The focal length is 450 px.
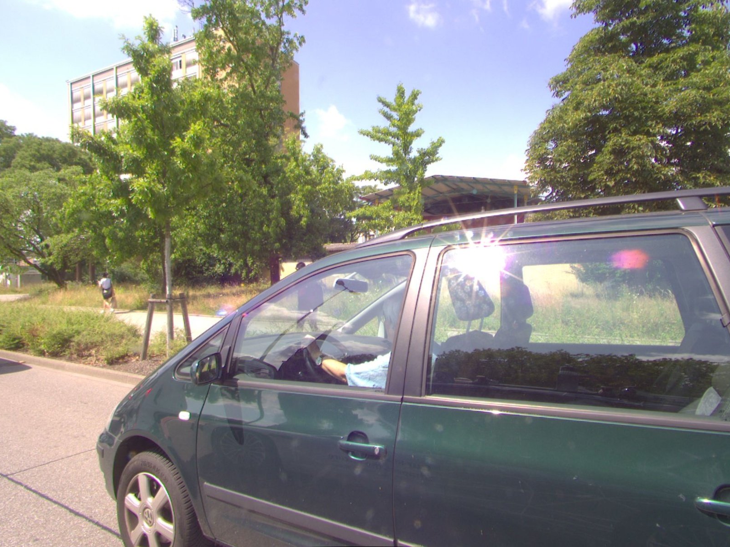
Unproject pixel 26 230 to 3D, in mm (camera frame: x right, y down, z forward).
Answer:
(-21025, -2570, 27692)

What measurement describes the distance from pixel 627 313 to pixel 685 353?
1.44 meters

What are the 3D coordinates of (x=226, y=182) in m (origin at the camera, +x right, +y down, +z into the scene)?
(-2.63, -1.66, 8.51)

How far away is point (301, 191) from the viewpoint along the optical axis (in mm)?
17418

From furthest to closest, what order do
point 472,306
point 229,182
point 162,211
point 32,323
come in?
point 32,323 → point 229,182 → point 162,211 → point 472,306

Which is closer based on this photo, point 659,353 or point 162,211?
point 659,353

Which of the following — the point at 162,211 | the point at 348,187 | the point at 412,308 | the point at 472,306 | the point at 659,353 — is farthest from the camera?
the point at 348,187

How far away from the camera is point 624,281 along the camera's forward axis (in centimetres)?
137

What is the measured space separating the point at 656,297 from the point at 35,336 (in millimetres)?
11020

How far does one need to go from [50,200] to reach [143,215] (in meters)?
24.6

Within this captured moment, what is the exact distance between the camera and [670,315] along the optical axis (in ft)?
4.53

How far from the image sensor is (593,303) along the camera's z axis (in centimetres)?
139

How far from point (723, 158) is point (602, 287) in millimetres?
15564

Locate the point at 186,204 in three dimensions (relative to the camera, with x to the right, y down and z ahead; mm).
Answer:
(-3243, -1195, 8124)

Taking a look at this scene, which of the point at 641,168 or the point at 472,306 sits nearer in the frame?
the point at 472,306

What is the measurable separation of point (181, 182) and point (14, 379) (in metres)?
4.05

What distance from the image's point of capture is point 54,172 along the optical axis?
30.0m

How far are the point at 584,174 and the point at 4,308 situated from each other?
53.1ft

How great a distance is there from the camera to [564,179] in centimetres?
1453

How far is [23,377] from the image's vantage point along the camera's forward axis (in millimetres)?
7327

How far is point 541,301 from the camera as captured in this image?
1465 millimetres

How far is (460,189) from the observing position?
49.2 m

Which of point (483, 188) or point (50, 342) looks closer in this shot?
point (50, 342)
